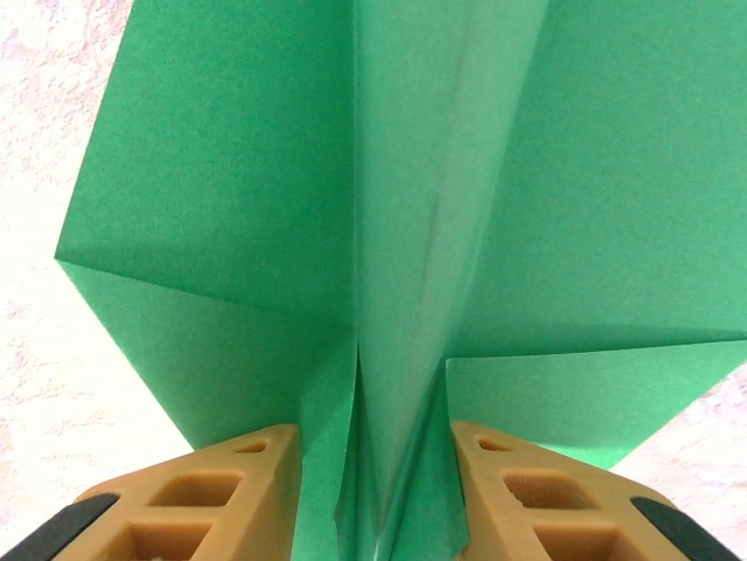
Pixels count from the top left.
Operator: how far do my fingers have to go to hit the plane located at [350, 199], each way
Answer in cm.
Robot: left: 0.5 / up: 4.5 / forward: 2.2
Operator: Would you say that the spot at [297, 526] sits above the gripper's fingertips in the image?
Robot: no
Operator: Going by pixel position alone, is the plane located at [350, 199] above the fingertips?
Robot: yes
